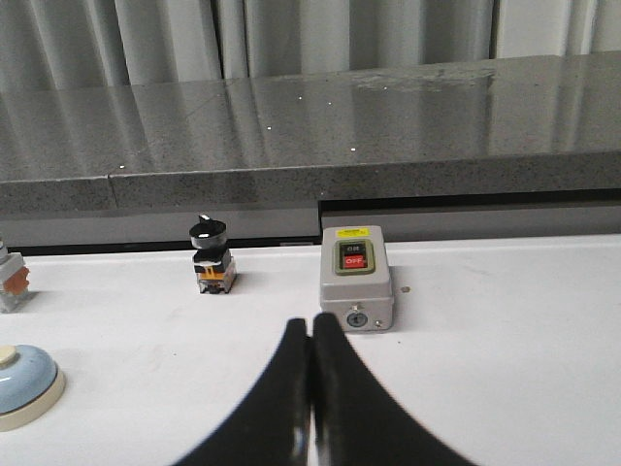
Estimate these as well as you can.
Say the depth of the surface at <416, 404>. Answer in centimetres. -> 32.6 cm
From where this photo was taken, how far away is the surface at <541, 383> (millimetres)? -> 333 mm
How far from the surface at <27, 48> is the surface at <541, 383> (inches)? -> 50.0 in
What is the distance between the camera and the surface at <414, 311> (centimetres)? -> 41.7 cm
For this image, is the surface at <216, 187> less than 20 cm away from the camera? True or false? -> false
